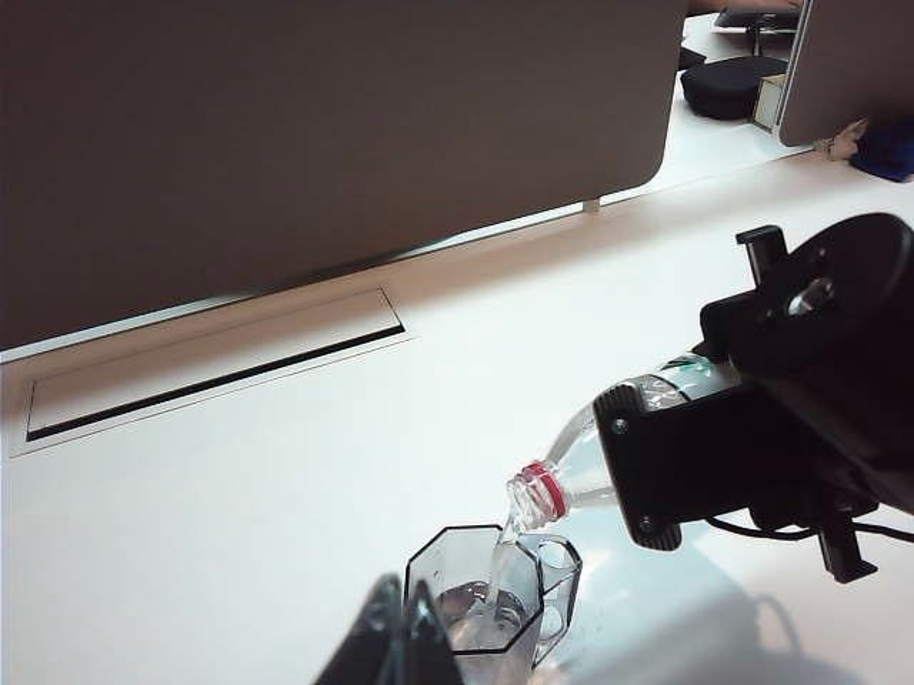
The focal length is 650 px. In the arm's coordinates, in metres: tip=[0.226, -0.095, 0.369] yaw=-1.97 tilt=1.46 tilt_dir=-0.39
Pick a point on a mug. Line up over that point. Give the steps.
Mug: pixel (479, 601)
Going straight down, the gripper lands: below the image
Offset right in the image ≈ -0.011 m
Offset up in the image ≈ 0.197 m
Image right, in the arm's axes = (cos(yaw), sin(yaw)) = (cos(-1.97), sin(-1.97)) = (-0.389, -0.921)
Image up, in the arm's axes = (-sin(yaw), cos(yaw)) = (0.921, -0.389)
Move = offset right × image right + offset up × image up = -0.011 × (-0.389, -0.921) + 0.197 × (0.921, -0.389) = (0.186, -0.067) m
Target = tip + move = (0.226, -0.095) + (0.186, -0.067) = (0.412, -0.162) m
Length of the move = √(0.186² + (-0.067)²) = 0.198 m
Already lined up (within 0.02 m)? 0.198 ≥ 0.02, so no
